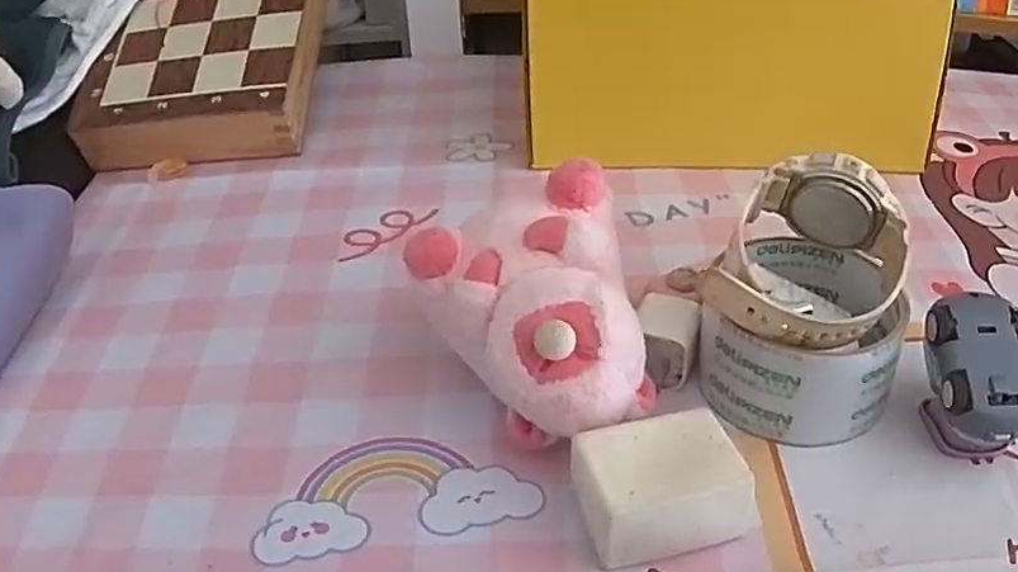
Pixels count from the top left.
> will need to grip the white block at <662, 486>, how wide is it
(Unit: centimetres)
5.8
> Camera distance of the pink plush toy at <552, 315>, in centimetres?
32.6
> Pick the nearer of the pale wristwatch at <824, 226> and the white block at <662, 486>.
white block
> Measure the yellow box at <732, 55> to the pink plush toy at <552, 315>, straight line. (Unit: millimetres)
239
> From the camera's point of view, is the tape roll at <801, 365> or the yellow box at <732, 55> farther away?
yellow box
